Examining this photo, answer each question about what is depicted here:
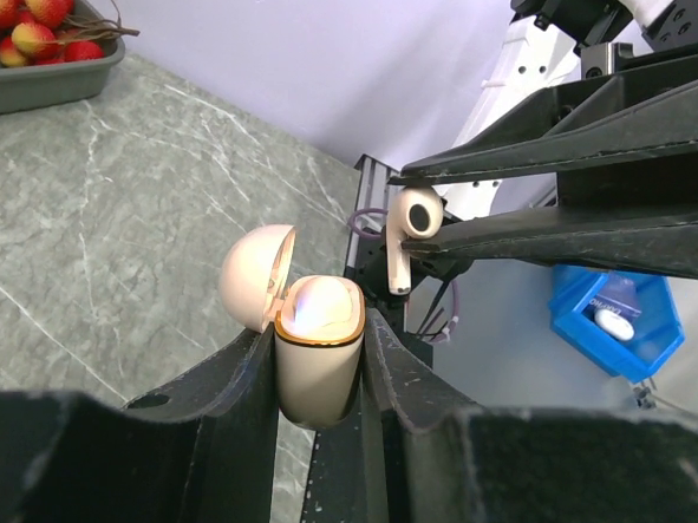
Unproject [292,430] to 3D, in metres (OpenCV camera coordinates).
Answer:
(-0.050, 0.148, 0.403)

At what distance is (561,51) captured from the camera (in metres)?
0.421

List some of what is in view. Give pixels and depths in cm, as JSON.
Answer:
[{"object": "charging case", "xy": [319, 384], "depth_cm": 11.0}, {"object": "lid", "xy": [256, 278], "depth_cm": 10.7}, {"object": "earbud", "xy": [412, 218], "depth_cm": 12.1}]

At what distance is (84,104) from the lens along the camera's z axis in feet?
1.756

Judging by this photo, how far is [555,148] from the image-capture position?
11.1 cm

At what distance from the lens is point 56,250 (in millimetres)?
401

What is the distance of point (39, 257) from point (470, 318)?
0.497 metres

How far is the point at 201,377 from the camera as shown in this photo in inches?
3.52

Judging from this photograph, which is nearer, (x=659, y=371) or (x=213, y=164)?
(x=213, y=164)

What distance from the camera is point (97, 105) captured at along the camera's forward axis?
54.4cm

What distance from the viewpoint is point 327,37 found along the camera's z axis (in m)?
0.651

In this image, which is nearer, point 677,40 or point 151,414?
point 151,414

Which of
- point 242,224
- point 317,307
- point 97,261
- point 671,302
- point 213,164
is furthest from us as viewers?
point 671,302

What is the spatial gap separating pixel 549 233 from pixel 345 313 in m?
0.055

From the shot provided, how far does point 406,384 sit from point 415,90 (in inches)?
26.35

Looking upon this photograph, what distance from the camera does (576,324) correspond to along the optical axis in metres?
0.672

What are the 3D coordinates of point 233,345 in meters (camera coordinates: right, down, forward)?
(-0.027, 0.020, 0.108)

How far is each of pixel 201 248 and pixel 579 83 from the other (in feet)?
1.333
